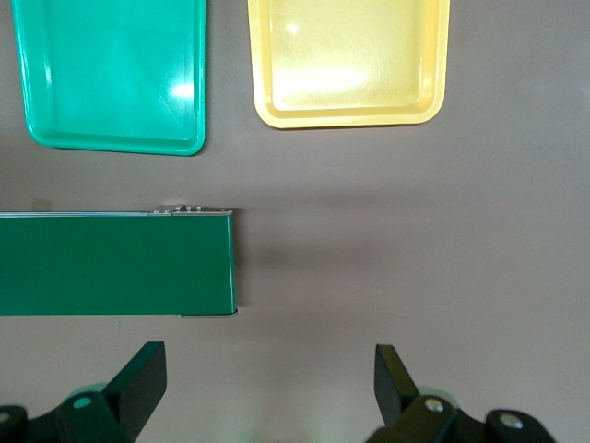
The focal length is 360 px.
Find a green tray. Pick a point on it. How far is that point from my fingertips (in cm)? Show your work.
Where the fingertips would meet: pixel (273, 353), depth ~ 16.4 cm
Green tray: pixel (113, 68), depth ~ 50.7 cm
Forward = object depth - fingertip depth = 50.7 - 16.4 = 34.3 cm
Right of the fingertips ~ -25.2 cm
Down from the fingertips ~ -28.1 cm
Straight-line distance = sqrt(forward**2 + right**2 + down**2) = sqrt(34.3**2 + (-25.2)**2 + (-28.1)**2) = 51.0 cm
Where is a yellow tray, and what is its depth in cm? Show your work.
Location: (336, 62)
Opposite edges: (253, 64), (445, 64)
Apparent size = 445 - 253 = 192 px
Physical size ~ 26.7 cm
Depth = focal length * physical size / apparent size = 360 * 26.7 / 192 = 50.1 cm
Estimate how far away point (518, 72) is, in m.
0.511
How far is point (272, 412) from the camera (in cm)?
64.9
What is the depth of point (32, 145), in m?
0.532
